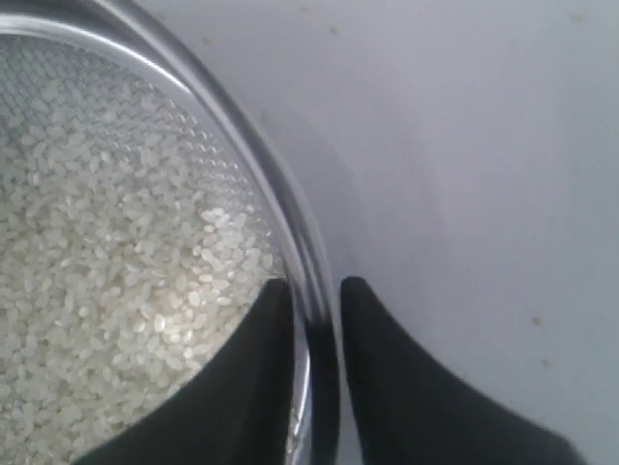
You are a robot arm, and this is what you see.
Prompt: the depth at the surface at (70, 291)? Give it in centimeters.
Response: approx. 14.3 centimeters

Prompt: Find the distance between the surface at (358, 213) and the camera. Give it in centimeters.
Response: approx. 13.9 centimeters

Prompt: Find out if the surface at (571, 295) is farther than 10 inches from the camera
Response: no

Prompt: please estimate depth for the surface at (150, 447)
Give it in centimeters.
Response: approx. 6.1 centimeters

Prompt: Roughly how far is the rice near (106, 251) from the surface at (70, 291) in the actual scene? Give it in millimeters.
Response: approx. 16 millimeters

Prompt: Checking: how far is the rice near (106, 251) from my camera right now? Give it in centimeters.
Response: approx. 14.2 centimeters

